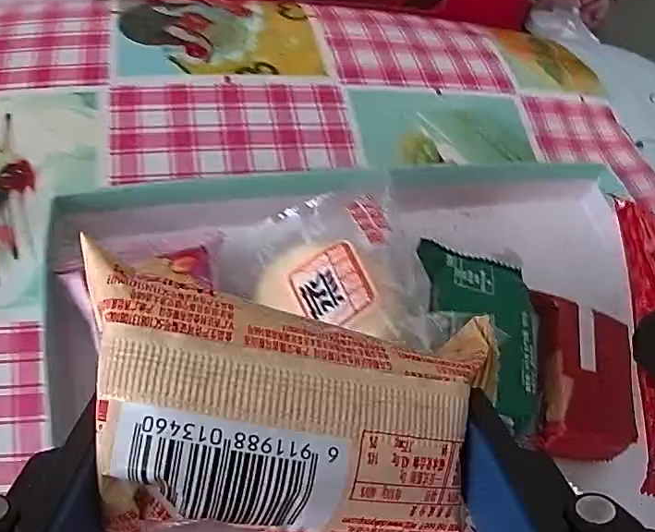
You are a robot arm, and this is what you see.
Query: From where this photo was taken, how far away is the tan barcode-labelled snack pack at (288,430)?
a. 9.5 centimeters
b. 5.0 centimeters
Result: a
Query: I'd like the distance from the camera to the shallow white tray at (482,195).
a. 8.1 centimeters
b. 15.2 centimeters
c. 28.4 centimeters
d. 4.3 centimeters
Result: c
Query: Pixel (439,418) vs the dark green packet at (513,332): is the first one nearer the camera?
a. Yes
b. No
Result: a
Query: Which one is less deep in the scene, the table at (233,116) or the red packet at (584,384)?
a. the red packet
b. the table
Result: a
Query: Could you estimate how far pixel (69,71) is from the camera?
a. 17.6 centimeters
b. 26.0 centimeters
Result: b
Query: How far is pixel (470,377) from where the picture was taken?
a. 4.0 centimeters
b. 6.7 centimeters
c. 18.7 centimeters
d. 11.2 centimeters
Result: d
